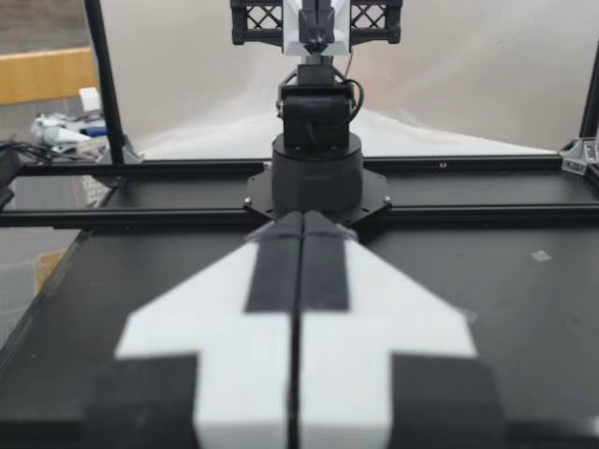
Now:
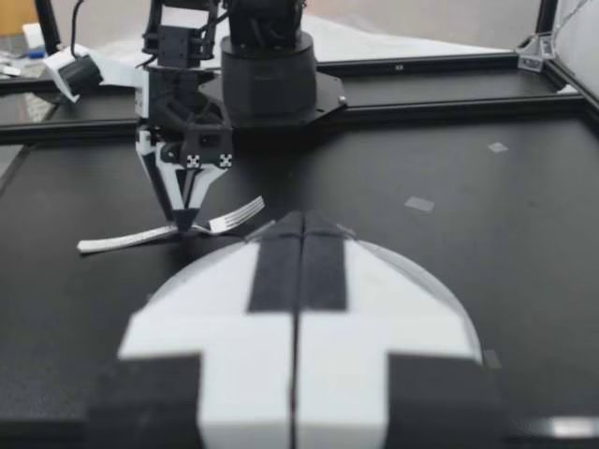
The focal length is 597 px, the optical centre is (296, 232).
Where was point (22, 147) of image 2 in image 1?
[80, 231]
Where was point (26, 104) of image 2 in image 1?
[86, 186]
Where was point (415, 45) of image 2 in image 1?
[459, 141]
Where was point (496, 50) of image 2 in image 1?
[540, 151]
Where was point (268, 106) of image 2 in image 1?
[315, 204]
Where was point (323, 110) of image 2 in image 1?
[368, 210]
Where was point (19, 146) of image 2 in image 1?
[77, 230]
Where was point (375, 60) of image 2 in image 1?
[420, 157]
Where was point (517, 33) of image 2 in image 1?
[561, 137]
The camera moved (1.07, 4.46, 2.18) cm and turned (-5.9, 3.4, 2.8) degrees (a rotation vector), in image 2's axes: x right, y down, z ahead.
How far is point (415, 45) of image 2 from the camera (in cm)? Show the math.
Match in image 1: (459, 141)
Lens distortion: small
Without the rotation = (459, 141) rotated by (5.9, -3.4, -2.8) degrees = (418, 72)
Disparity in y = 72 - 45 = 27 px
Pixels from centre = 72 - 232 = -160 px
Depth = (focal length · move down - pixels from centre · move ahead) / disparity = (597 · 4.46 - (-160) · 2.18) / 27 = (2662.62 - (-348.8)) / 27 = 3011.42 / 27 = 111.5 cm
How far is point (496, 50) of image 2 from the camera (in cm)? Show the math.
Match in image 1: (540, 151)
Lens distortion: small
Without the rotation = (540, 151) rotated by (5.9, -3.4, -2.8) degrees = (498, 79)
Disparity in y = 79 - 50 = 29 px
Pixels from centre = 79 - 232 = -153 px
Depth = (focal length · move down - pixels from centre · move ahead) / disparity = (597 · 4.46 - (-153) · 2.18) / 29 = (2662.62 - (-333.54)) / 29 = 2996.16 / 29 = 103.3 cm
